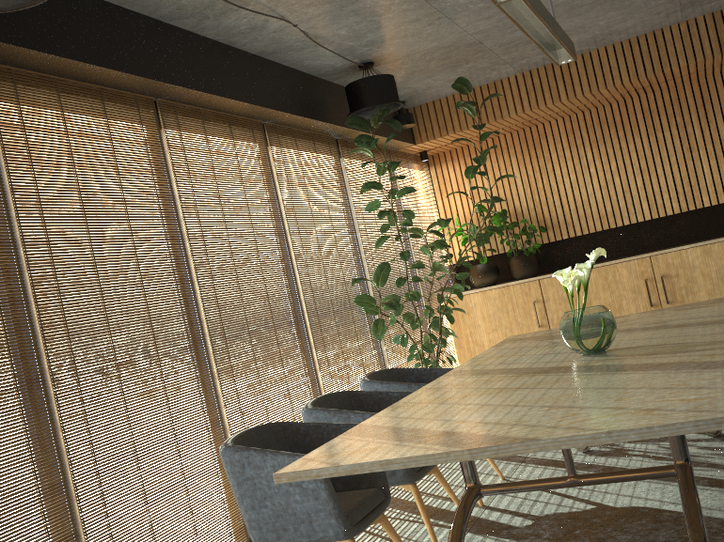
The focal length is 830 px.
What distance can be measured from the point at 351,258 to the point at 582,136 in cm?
394

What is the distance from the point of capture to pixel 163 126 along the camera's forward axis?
5.52 metres

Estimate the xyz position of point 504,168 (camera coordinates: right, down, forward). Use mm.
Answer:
(1766, -1271, 10448)

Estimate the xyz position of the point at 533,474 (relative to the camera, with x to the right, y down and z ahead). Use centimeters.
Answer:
(121, 144, 590)

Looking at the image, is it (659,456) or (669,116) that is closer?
(659,456)

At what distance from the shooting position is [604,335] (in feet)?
14.3

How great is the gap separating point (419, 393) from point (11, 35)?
273 cm

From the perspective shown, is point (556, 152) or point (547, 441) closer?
point (547, 441)

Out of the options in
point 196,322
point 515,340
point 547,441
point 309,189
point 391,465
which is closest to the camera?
point 547,441

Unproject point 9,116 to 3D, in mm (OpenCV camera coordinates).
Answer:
(-1821, -798, 4266)

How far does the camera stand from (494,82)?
934 cm

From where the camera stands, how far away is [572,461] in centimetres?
333

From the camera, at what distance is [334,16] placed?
19.7 feet

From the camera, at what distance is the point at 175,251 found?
5.34 meters

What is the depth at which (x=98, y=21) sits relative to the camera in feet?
15.5

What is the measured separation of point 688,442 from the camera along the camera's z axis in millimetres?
5883

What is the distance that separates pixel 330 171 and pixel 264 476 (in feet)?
15.5

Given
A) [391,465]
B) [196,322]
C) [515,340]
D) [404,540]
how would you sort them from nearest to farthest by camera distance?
[391,465] → [404,540] → [196,322] → [515,340]

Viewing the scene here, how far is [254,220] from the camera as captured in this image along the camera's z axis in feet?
20.9

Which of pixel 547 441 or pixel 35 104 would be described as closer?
pixel 547 441

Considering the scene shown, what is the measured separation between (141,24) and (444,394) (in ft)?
9.63

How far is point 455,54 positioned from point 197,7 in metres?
3.21

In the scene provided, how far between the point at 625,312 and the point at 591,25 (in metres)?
3.24
